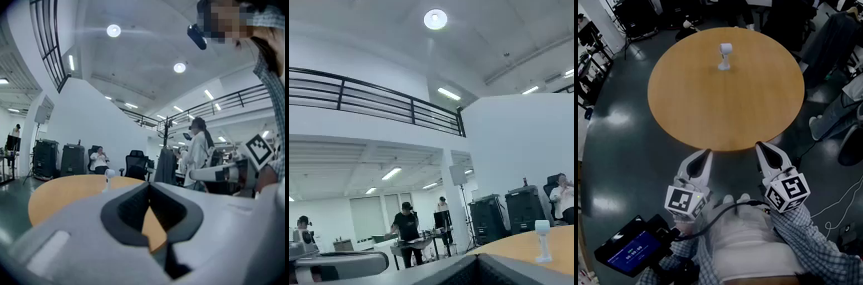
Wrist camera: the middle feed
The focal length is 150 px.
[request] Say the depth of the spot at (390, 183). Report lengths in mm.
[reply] roughly 5537 mm
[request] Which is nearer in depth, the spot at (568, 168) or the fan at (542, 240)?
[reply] the fan at (542, 240)
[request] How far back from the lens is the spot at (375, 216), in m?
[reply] roughly 6.197 m
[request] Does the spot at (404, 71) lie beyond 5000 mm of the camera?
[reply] no
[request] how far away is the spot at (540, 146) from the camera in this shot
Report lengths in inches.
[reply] roughly 90.9 in
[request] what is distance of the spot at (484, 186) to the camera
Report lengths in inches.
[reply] roughly 122.5 in
